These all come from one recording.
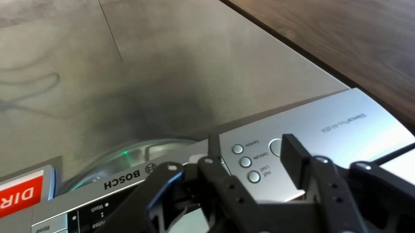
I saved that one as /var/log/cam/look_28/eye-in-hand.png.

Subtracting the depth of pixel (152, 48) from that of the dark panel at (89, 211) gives -0.24 m.
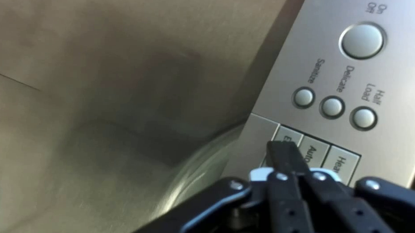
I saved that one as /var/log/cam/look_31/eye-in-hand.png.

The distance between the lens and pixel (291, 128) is 0.18 m.
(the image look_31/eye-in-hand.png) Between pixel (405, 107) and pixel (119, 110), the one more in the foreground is pixel (405, 107).
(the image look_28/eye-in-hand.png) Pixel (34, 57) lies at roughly 0.47 m from the camera.
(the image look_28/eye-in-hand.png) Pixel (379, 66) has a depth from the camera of 0.35 m.
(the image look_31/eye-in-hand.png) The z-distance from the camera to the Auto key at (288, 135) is 0.18 m.
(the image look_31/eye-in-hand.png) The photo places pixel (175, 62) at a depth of 0.73 m.
